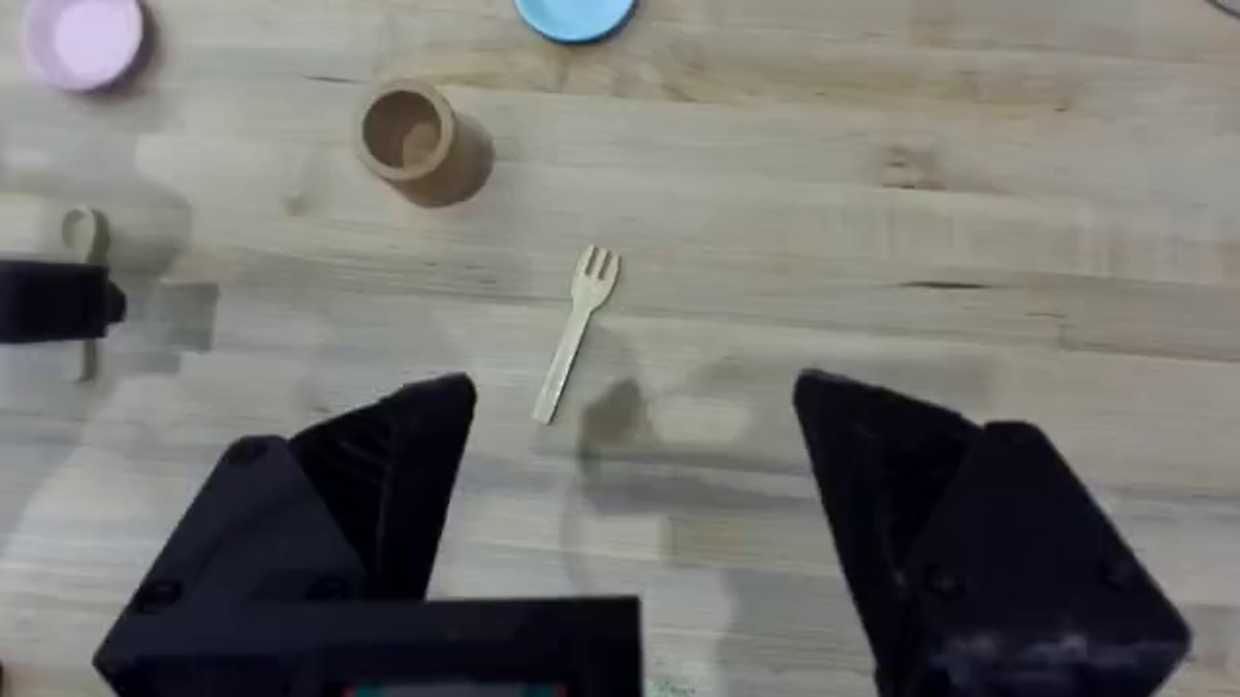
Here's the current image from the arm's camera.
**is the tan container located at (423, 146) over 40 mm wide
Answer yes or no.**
Yes.

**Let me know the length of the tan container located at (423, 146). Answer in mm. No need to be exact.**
79 mm or so.

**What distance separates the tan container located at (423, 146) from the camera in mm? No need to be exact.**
Maybe 426 mm.

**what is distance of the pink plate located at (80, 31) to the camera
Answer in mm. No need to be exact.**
About 458 mm from the camera.

